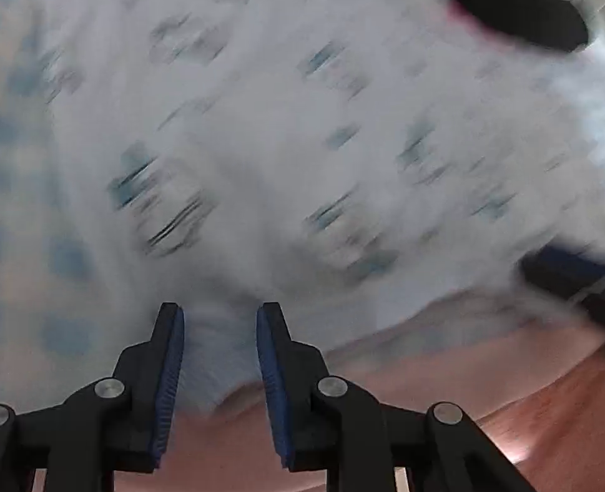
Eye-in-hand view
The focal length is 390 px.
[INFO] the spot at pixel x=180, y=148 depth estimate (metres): 0.130
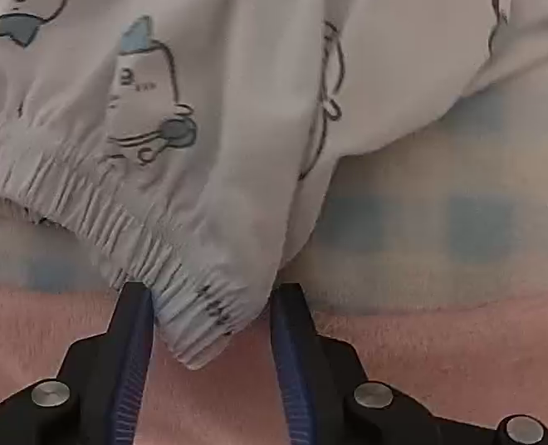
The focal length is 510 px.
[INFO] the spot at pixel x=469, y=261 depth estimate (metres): 0.110
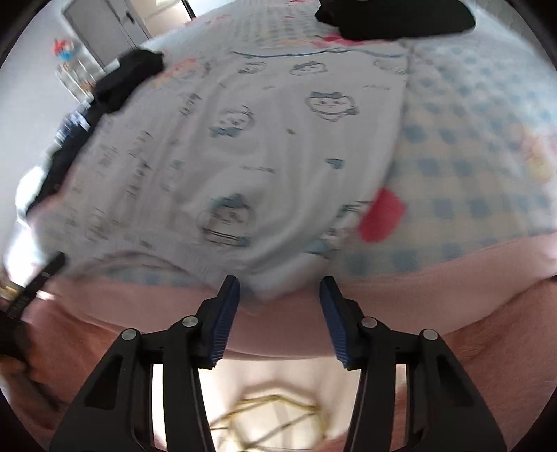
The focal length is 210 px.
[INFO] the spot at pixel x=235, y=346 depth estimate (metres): 0.122
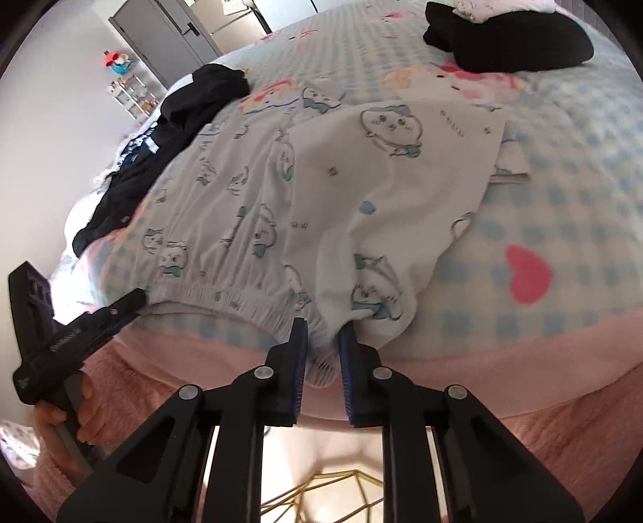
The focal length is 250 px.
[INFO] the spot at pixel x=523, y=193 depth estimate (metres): 0.116
